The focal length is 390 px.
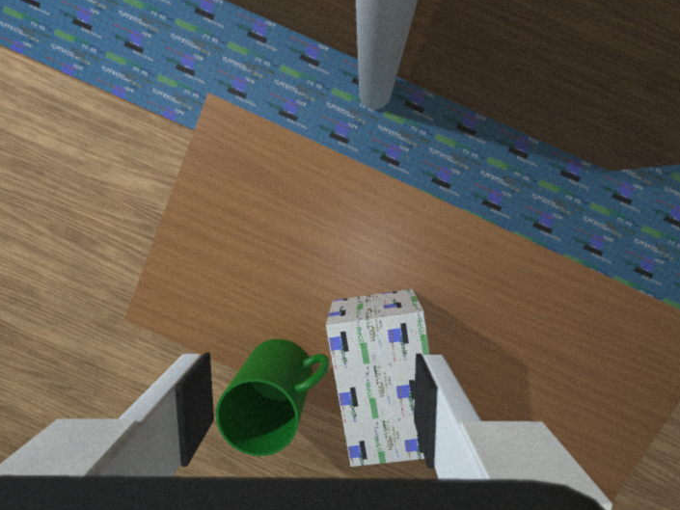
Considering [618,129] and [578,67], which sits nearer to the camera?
[578,67]

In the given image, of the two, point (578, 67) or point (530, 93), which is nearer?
point (578, 67)

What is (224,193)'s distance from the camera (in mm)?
474

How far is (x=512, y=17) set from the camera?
602 millimetres

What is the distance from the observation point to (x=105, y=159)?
0.476m

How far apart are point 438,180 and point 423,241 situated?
72.5cm

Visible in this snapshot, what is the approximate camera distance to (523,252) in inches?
18.26

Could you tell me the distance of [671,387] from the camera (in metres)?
0.478

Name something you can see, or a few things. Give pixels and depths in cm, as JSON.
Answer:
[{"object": "mug", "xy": [262, 405], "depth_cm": 48.8}, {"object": "box", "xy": [377, 373], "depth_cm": 39.8}]

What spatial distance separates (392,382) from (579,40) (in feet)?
1.890

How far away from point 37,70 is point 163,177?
192mm

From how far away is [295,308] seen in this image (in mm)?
491

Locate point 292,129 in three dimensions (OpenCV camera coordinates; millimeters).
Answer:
(-138, -365, 1142)

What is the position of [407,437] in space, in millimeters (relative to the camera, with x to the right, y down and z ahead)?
(70, 190, 407)

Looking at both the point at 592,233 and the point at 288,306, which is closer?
the point at 288,306

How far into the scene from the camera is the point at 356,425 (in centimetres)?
40.8

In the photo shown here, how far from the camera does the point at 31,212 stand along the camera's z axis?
49.2cm

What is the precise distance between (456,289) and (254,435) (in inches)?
11.31
